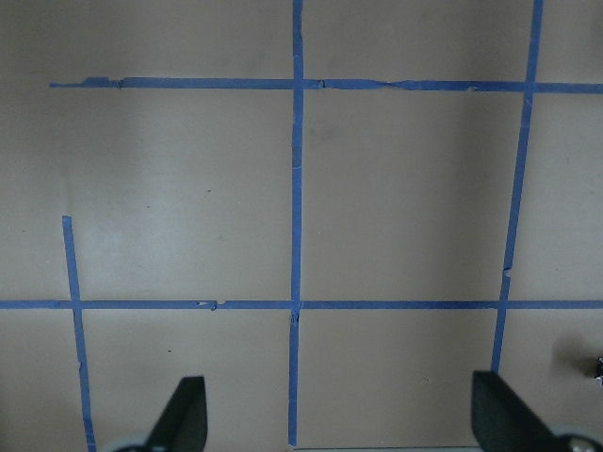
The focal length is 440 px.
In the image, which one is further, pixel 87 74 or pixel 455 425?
pixel 455 425

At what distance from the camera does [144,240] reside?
476mm

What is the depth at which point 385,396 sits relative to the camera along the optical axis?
0.526 m

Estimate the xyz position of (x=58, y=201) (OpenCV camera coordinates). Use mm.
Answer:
(-260, -27, 464)

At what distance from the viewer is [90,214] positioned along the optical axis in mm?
468

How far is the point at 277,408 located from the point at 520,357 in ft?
0.968

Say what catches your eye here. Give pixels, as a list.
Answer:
- button (599, 370)

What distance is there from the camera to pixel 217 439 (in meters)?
0.534

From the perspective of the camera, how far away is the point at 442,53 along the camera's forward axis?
0.439 m

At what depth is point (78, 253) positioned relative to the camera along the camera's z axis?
1.568ft

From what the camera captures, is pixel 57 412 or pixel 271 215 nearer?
pixel 271 215

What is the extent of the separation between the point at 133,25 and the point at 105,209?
0.618ft

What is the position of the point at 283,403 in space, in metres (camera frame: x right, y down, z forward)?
(-0.024, 0.213, 0.525)

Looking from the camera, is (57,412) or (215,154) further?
(57,412)

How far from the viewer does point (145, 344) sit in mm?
504

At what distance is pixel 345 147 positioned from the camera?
45.8cm

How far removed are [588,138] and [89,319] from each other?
57.9cm

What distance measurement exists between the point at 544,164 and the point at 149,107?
1.368ft
